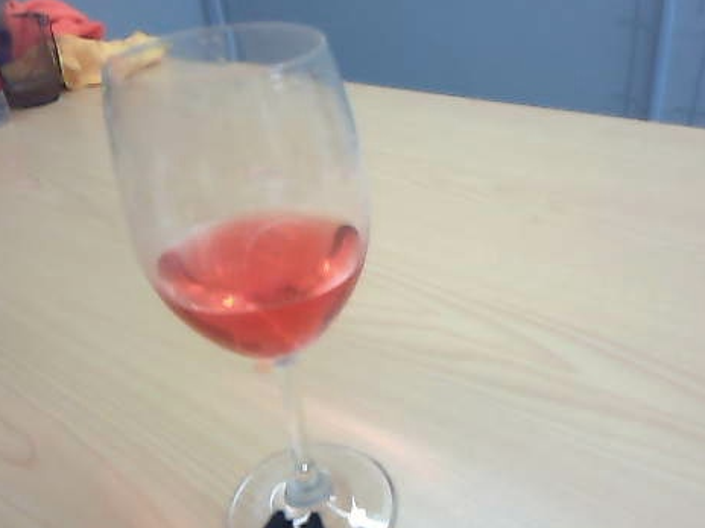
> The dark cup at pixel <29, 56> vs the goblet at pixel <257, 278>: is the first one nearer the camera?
no
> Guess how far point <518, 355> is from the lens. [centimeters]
38.1
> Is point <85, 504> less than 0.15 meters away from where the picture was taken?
no
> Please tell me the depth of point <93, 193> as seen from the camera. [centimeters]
64.1
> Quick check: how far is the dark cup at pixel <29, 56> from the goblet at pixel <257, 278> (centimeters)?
83.1
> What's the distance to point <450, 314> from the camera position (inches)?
16.6
